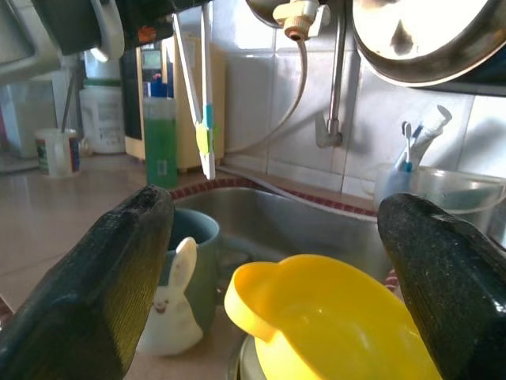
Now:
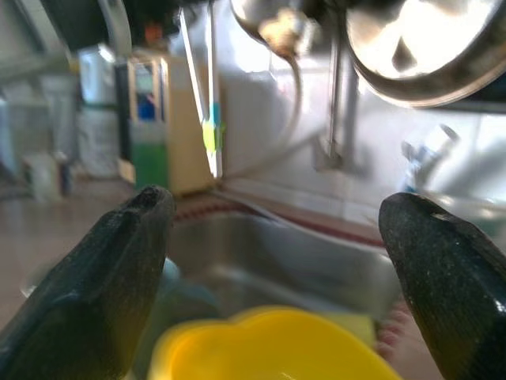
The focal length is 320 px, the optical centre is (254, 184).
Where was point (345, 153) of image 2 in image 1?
[345, 130]
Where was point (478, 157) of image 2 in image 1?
[469, 134]
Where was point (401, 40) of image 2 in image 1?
[400, 23]
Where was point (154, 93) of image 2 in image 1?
[162, 69]
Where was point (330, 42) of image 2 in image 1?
[336, 24]
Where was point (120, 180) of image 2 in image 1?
[127, 156]
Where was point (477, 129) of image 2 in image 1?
[470, 109]
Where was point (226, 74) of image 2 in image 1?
[230, 52]
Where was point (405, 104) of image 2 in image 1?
[404, 84]
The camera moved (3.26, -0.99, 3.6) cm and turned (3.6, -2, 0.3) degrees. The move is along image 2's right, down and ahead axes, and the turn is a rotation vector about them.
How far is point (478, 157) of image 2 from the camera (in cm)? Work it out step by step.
In image 1: (469, 134)
Lens distortion: small
Without the rotation = (469, 134) rotated by (-3.6, 2, -0.3) degrees = (484, 152)
Shift in x = 484 - 478 = 6 px, too small to triangulate
Depth ~ 46.1 cm
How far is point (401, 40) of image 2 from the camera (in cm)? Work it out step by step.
In image 1: (400, 23)
Lens distortion: small
Without the rotation = (400, 23) rotated by (-3.6, 2, -0.3) degrees = (408, 44)
Shift in x = 408 - 401 = 7 px, too small to triangulate
Depth ~ 43.7 cm
